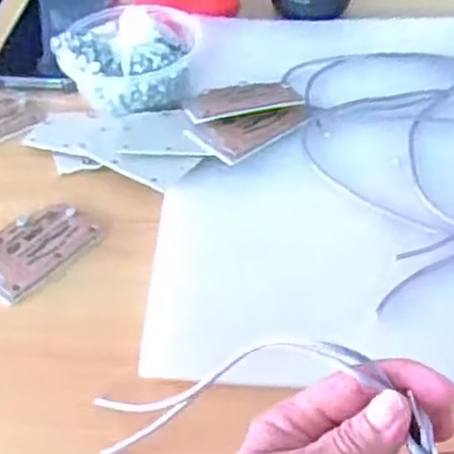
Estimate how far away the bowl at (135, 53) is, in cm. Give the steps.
Endpoints: (50, 48), (197, 48)
Physical size ≈ 11.4 cm
Size in the image = 197 - 50 = 147 px
Focal length ≈ 680 px
Depth = focal length · physical size / size in the image = 680 · 11.4 / 147 = 52.7 cm
